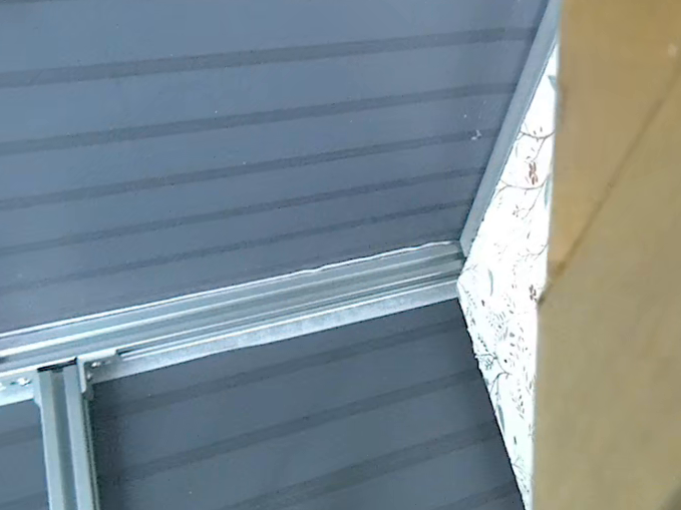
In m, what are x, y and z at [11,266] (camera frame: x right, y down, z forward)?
(-0.228, 0.009, 0.592)

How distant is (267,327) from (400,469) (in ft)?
0.610

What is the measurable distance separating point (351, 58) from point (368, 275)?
306 millimetres

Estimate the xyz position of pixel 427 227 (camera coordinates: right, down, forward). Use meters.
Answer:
(0.092, -0.025, 0.693)

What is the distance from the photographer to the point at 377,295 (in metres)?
0.730

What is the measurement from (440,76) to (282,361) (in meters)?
0.337

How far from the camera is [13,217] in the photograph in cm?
53.6

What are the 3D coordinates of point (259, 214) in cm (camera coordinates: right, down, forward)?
(-5.8, -3.0, 60.1)

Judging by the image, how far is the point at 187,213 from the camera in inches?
22.75

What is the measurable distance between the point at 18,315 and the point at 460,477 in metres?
0.404

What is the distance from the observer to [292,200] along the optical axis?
594mm

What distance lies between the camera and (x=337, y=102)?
492 millimetres

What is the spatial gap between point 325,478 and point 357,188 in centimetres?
26.0

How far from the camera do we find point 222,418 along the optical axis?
0.689m

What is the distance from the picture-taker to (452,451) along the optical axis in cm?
67.5

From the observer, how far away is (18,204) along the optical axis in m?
0.525

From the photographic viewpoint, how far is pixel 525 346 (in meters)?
0.537

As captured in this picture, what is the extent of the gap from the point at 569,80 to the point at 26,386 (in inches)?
25.98
